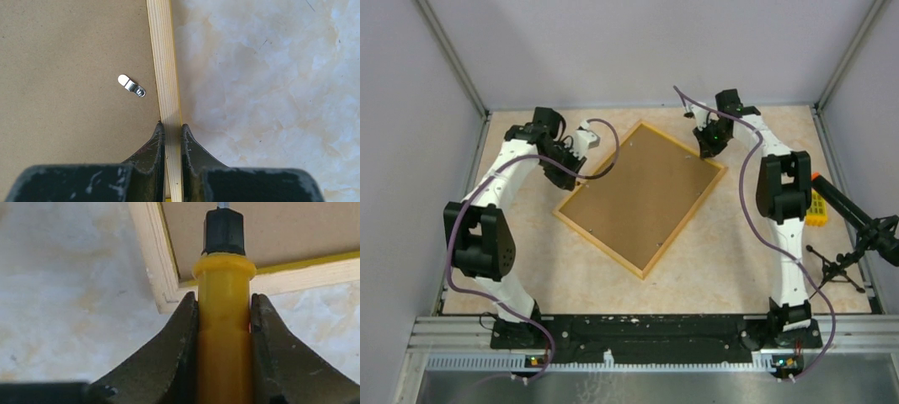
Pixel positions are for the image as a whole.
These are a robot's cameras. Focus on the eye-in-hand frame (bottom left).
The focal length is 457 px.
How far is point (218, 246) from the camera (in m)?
0.14
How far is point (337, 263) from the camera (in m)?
0.27
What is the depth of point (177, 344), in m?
0.10
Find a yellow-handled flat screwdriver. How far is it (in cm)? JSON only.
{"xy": [224, 231], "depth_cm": 13.8}
